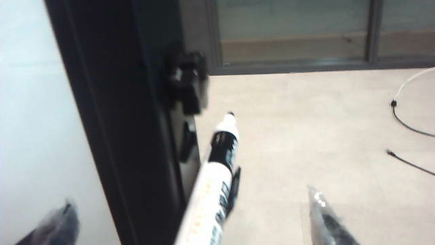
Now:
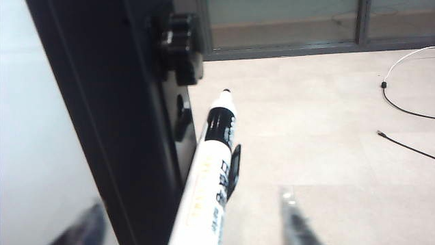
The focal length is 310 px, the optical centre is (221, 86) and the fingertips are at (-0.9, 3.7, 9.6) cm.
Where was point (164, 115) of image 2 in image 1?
[170, 139]
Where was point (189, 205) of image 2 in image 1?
[190, 223]
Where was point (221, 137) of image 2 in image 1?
[223, 159]
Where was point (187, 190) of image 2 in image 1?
[188, 208]
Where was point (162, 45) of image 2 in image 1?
[172, 81]
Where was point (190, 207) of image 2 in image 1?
[191, 225]
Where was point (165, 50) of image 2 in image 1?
[174, 86]
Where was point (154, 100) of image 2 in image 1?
[162, 126]
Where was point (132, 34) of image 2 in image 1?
[146, 74]
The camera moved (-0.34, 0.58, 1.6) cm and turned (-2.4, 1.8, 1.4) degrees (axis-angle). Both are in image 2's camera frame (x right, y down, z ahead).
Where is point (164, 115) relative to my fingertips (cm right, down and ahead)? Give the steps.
Match in image 1: (170, 139)
Lens distortion: small
With the camera's turn undone = (170, 139) rotated by (2.4, -1.8, -1.4) degrees = (161, 127)
Parallax in y = 127 - 115 = 12 px
Pixels from centre = 127 - 86 = 41 px
Depth = (focal length * move down - pixels from centre * move ahead) / parallax = (310 * 0.58 - 41 * 1.6) / 12 = (179.8 - 65.6) / 12 = 114.2 / 12 = 9.5 cm
Right of the camera = (x - centre x) * depth / focal length = (164 - 221) * 9.5 / 310 = -1.7 cm
Down from the camera = (y - centre y) * depth / focal length = (115 - 86) * 9.5 / 310 = 0.9 cm
Offset = (right, down, depth) - fingertips = (-1.7, 0.9, 9.5) - (-0.9, 3.7, 9.6) = (-0.8, -2.8, -0.1) cm
Between the fingers? no
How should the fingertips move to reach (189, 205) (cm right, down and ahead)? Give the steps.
Match in image 1: (190, 223)
Lens distortion: small
With the camera's turn undone = (190, 223) rotated by (2.4, -1.8, -1.4) degrees = (184, 209)
Parallax in x = 184 - 189 = -5 px, too small to triangulate
Depth ~ 9.7 cm
Right of the camera = (x - centre x) * depth / focal length = (189 - 221) * 9.7 / 310 = -1.0 cm
Down from the camera = (y - centre y) * depth / focal length = (205 - 86) * 9.7 / 310 = 3.7 cm
Offset = (right, down, depth) - fingertips = (-1.0, 3.7, 9.7) - (-0.9, 3.7, 9.6) = (-0.1, 0.0, 0.1) cm
Between the fingers? yes
